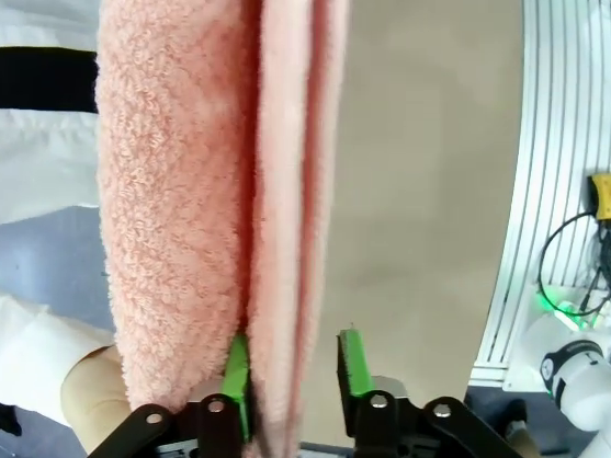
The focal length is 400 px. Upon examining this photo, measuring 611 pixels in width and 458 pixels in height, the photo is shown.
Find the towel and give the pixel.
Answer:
(214, 197)

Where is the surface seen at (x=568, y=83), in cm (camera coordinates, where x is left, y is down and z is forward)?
(-48.1, -27.1, 58.2)

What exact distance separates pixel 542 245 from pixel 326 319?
0.433 meters

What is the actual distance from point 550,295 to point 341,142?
512 mm

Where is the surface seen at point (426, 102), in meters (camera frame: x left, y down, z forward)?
(-0.163, -0.172, 0.504)

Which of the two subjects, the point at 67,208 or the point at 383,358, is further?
the point at 67,208

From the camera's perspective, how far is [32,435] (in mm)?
1996

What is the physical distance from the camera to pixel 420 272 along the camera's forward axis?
55.7cm

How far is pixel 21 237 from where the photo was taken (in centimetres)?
165.1

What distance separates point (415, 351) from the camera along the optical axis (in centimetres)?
58.5

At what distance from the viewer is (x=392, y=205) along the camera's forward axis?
54.1 cm

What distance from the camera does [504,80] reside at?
1.579 ft

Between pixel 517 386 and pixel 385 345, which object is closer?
pixel 385 345

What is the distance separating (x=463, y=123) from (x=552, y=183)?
273mm

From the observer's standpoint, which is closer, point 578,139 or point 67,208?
point 578,139

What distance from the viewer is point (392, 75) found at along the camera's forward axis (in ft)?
1.647

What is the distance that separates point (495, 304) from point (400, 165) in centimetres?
37.0

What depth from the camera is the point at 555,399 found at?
53.4 cm
